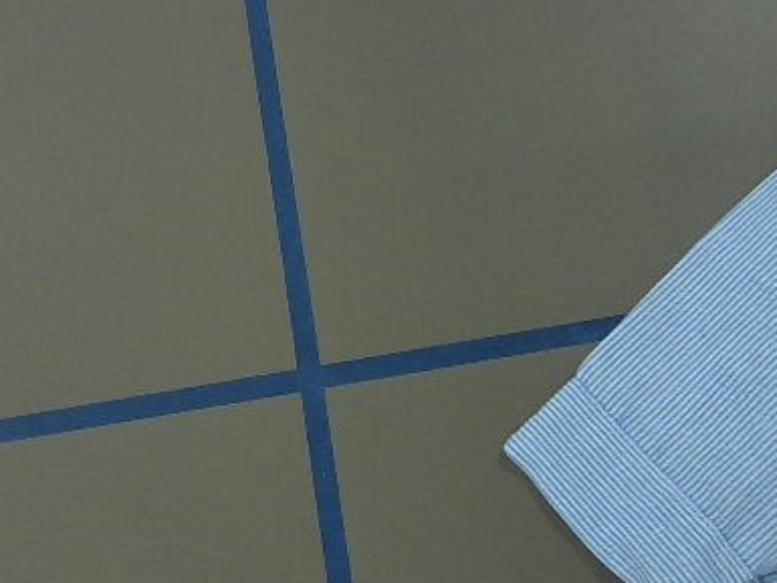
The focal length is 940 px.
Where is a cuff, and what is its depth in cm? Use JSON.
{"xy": [634, 519], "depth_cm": 38.6}
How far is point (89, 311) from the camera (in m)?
0.404
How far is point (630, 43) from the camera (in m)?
0.445
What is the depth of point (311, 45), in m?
0.440
